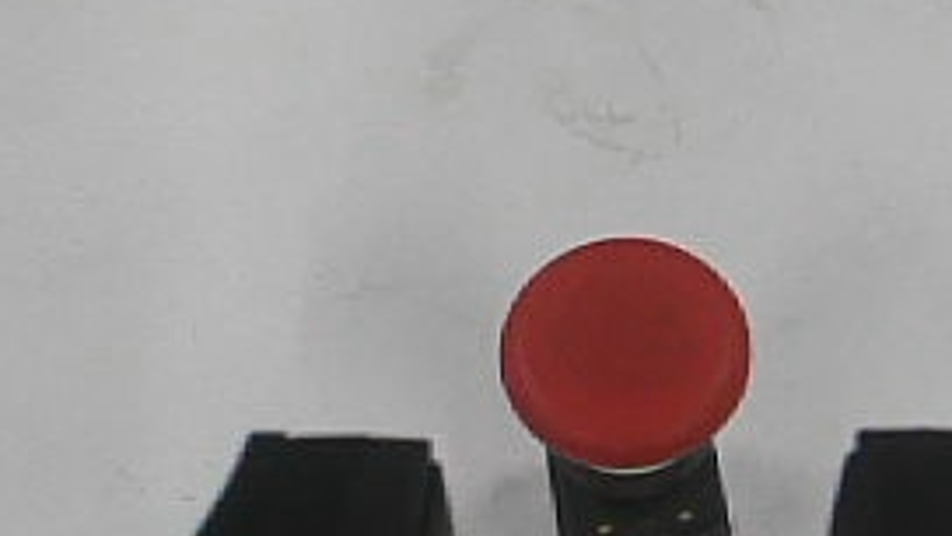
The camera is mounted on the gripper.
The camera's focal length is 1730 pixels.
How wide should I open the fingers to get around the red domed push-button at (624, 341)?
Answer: Approximately 3.7 cm
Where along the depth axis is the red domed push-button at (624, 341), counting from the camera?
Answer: Approximately 26.5 cm
